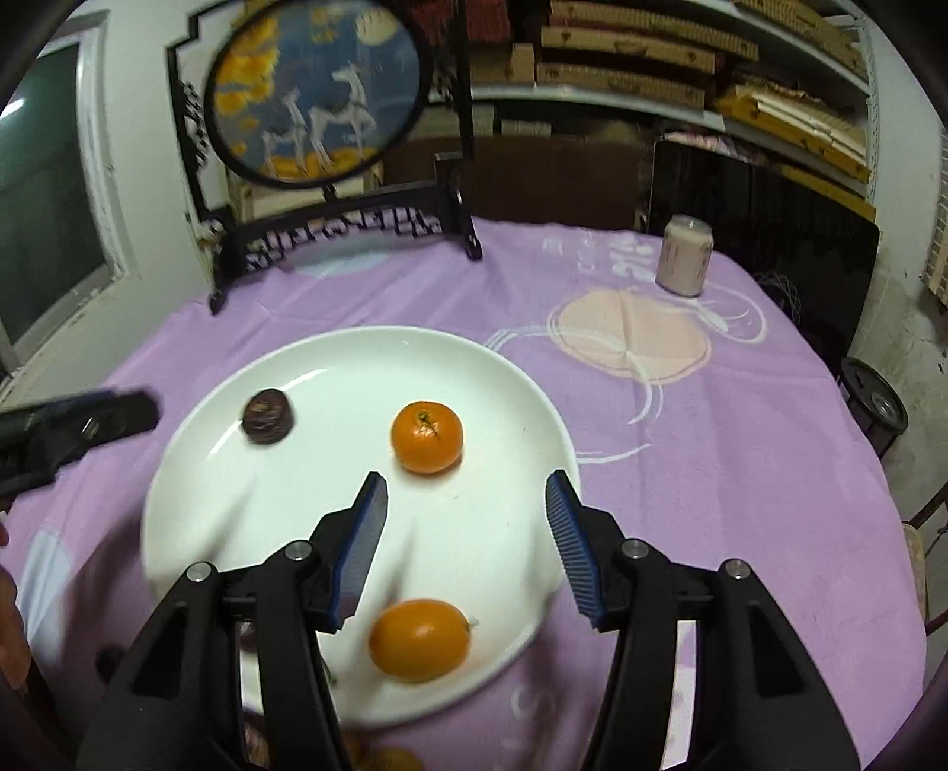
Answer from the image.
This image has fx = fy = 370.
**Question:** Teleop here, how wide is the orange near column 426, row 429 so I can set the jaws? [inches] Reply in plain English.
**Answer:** A gripper closing on the orange near column 426, row 429 needs an opening of about 1.5 inches.

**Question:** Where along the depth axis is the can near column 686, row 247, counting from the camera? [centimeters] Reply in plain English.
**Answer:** The can near column 686, row 247 lies at roughly 34.5 centimeters from the camera.

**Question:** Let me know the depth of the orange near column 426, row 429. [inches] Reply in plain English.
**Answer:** From the viewpoint of this photo, the orange near column 426, row 429 is 7.4 inches away.

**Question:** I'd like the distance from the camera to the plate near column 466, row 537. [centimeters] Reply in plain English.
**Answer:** In camera coordinates, the plate near column 466, row 537 has a depth of 17.4 centimeters.

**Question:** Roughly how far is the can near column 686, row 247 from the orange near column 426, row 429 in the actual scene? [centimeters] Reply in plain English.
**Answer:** The distance of the can near column 686, row 247 from the orange near column 426, row 429 is about 36.4 centimeters.

